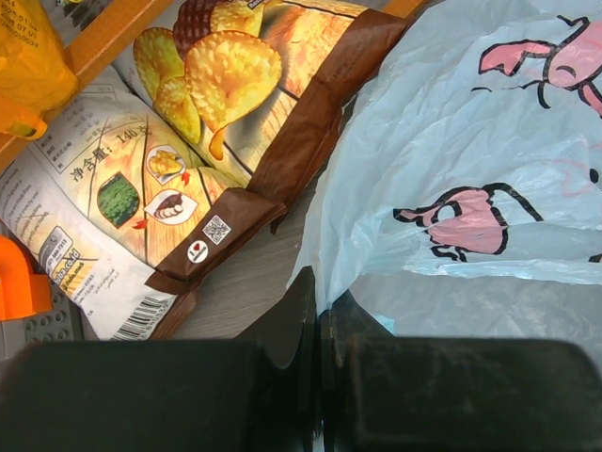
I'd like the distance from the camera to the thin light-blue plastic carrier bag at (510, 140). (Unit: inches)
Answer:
I'd say 6.0 inches.
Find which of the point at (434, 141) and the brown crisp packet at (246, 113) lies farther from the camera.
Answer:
The more distant is the brown crisp packet at (246, 113).
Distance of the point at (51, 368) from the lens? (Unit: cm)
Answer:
3.4 centimetres or so.
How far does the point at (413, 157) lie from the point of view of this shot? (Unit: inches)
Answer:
5.6 inches from the camera.
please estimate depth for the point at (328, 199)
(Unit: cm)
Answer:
12.3 centimetres or so.
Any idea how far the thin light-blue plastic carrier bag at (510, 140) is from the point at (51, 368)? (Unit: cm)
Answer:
Looks like 16.1 centimetres.
